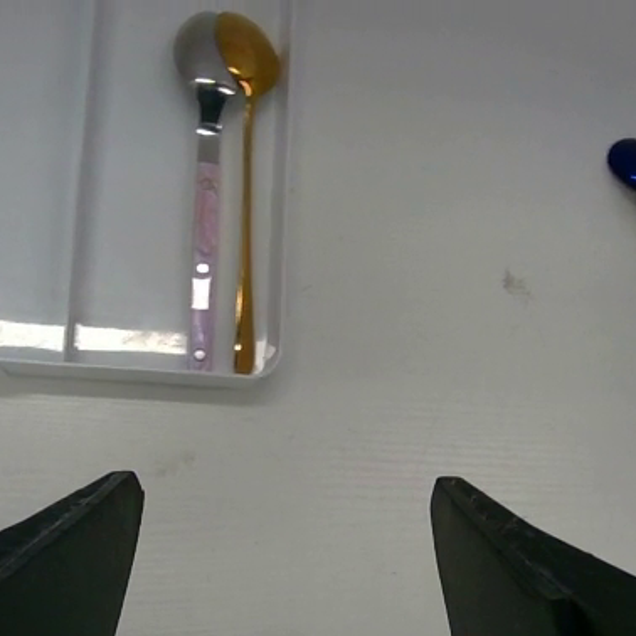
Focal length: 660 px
1. The white tray at pixel (37, 236) sits on which side of the fingers, left or right?
Left
2. How far across, left or right, is the gold spoon at pixel (251, 58) from the jaws, in cm? Roughly is fine.
3 cm left
3. Tell me how much farther the gripper must advance to line up with the white tray at pixel (37, 236). I need it in cm. Roughly is fine.
20 cm
